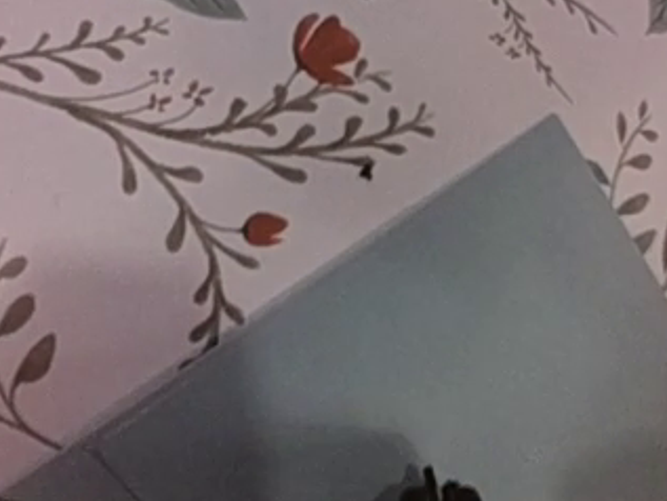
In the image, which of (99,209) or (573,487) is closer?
(99,209)

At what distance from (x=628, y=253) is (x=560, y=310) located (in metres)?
0.020

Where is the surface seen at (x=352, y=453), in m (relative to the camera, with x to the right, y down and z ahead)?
(0.002, 0.029, 0.101)

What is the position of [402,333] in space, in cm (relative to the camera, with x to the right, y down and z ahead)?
(1.0, 1.2, 10.6)

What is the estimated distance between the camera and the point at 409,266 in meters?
0.109

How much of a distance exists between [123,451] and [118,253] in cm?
2.6

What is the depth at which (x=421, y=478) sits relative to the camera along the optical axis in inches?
4.09

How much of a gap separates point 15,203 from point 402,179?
0.058 m

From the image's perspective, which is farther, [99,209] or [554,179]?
[554,179]

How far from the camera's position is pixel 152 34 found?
0.099m

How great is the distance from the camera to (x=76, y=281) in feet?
0.299

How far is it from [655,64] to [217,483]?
11.8 centimetres

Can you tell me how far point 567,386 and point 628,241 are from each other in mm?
31

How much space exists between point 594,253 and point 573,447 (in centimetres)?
3.5

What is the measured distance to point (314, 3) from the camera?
0.359 feet

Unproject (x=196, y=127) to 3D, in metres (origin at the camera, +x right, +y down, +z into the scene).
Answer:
(-0.020, -0.017, 0.100)

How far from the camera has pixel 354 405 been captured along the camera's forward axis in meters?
0.102

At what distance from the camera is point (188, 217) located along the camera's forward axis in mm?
98

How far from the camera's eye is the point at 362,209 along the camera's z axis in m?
0.107

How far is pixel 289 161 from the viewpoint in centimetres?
10.4

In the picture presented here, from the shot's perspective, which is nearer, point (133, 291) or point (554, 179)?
point (133, 291)
